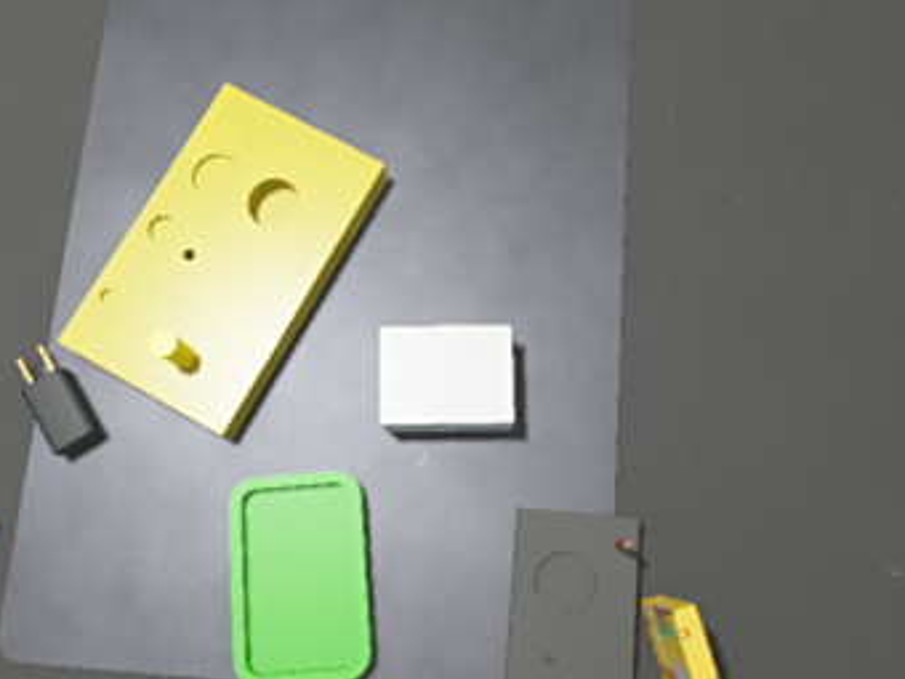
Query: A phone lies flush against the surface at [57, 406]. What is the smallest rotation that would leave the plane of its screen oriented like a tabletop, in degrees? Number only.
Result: 1
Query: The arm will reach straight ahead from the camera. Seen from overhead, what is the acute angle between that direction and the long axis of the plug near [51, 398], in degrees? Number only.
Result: 28
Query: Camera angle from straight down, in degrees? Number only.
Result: 12
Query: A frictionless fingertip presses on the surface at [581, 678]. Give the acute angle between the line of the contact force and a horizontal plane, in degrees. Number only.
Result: 90
